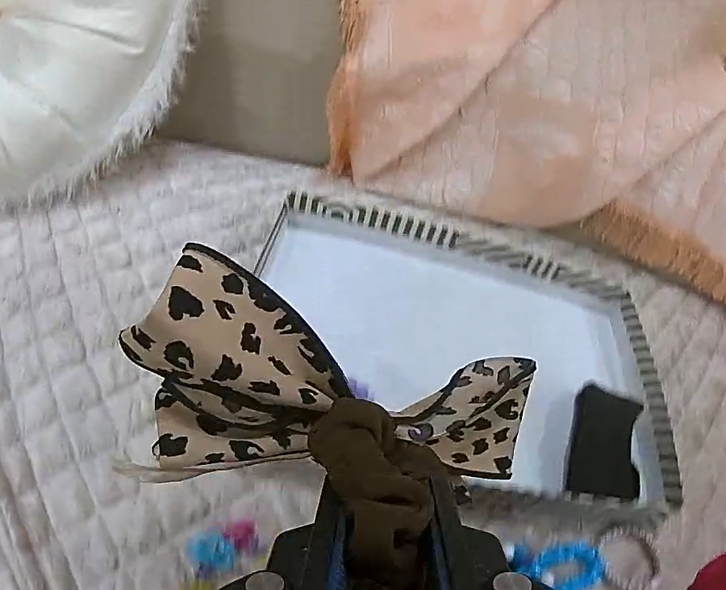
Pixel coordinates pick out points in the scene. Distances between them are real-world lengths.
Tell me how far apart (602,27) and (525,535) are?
1.567 feet

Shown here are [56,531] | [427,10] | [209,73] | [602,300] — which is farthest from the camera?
[209,73]

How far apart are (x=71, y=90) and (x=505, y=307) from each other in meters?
0.428

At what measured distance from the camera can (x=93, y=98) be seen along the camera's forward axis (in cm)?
36.7

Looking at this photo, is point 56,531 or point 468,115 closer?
point 56,531

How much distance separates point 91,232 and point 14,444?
0.206 m

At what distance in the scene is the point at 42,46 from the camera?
0.329m

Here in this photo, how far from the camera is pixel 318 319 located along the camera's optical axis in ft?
1.210

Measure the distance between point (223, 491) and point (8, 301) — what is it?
0.238 metres

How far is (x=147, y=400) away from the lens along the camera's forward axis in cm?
29.6

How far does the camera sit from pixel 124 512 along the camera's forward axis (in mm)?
240

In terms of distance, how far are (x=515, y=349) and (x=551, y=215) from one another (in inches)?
7.34

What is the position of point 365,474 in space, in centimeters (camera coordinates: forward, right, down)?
(10.5, 0.0, 4.0)

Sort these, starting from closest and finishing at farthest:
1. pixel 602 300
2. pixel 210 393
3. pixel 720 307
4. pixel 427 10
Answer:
pixel 210 393, pixel 427 10, pixel 602 300, pixel 720 307

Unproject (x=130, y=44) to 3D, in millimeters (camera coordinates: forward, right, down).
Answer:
(362, -200, -225)

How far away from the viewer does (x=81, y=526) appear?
226 millimetres

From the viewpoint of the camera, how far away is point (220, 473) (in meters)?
0.272

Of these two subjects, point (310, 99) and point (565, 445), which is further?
point (310, 99)

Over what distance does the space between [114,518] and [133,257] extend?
0.725 feet

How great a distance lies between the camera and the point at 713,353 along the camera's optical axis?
46.9 cm

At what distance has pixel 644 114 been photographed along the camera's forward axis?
1.386ft

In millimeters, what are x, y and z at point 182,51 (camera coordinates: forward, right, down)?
(406, -167, -233)

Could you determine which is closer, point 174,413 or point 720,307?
point 174,413
